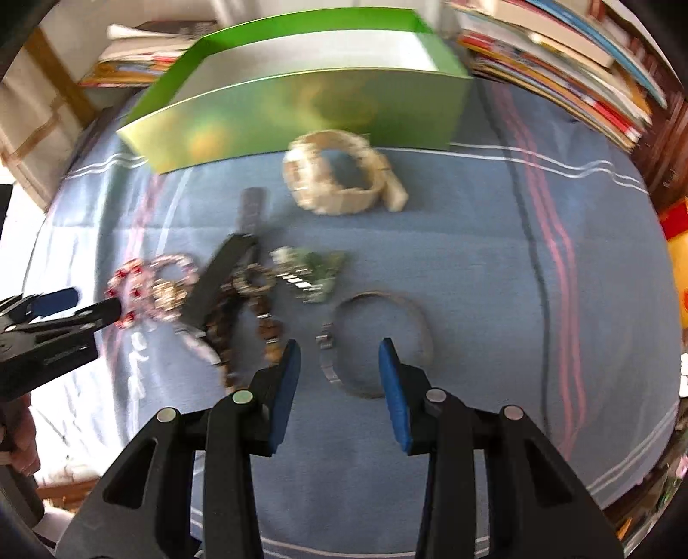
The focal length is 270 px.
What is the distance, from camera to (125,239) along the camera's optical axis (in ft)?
0.61

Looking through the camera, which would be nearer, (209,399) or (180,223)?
(209,399)

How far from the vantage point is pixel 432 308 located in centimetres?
14.9

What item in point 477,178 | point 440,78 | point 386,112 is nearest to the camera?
point 440,78

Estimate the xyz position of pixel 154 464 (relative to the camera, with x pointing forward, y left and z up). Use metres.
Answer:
(0.043, 0.048, -0.048)

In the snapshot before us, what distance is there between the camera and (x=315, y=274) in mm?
149

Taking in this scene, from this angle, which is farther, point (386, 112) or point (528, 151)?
point (528, 151)

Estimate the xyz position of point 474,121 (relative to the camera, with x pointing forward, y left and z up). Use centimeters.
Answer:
(19.3, -12.7, 14.9)

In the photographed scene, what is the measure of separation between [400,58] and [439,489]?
0.38 meters

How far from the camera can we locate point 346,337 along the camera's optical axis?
0.15 meters

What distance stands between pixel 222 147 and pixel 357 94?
0.383ft

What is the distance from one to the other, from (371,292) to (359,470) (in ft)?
0.35

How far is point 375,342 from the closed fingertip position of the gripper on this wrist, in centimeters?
2.5

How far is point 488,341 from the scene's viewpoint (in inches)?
5.46

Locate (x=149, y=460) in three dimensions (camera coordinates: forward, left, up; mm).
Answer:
(47, 55, -52)

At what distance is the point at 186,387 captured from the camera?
0.14m

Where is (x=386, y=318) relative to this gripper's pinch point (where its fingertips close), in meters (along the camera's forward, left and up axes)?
(0.020, -0.025, 0.014)

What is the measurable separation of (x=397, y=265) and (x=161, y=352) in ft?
0.57

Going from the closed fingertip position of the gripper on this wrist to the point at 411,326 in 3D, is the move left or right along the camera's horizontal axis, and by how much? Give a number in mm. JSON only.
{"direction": "right", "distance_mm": 40}

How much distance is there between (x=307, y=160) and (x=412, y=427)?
0.458 feet

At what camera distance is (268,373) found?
91 mm

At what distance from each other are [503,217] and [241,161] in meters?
0.21

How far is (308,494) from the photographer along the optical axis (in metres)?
0.12

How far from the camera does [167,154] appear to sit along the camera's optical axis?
0.18 meters

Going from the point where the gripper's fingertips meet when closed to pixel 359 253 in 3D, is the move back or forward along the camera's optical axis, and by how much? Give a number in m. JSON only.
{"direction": "forward", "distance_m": 0.034}

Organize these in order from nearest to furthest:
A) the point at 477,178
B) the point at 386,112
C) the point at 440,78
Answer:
the point at 440,78, the point at 386,112, the point at 477,178
